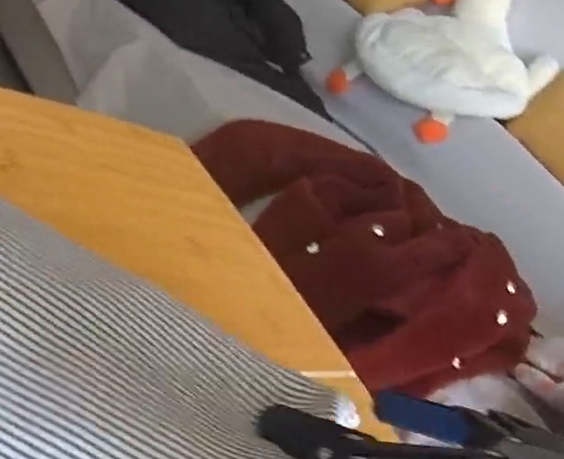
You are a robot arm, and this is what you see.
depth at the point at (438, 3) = 1.84 meters
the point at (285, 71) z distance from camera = 1.53 meters
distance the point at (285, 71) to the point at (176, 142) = 1.01 meters
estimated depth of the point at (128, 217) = 0.41 meters
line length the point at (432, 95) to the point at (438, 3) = 0.47 meters
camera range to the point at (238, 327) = 0.39 meters
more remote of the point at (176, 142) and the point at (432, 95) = the point at (432, 95)
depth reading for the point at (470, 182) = 1.50 meters
